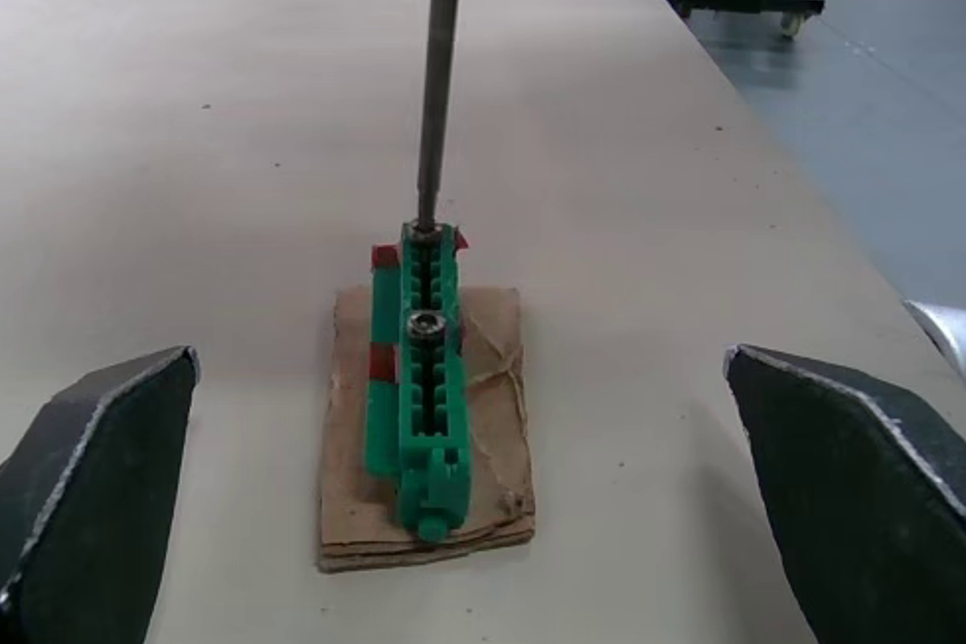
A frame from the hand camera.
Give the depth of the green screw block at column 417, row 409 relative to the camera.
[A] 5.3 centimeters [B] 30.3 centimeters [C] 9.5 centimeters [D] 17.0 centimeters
C
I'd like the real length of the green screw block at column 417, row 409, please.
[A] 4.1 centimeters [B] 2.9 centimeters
A
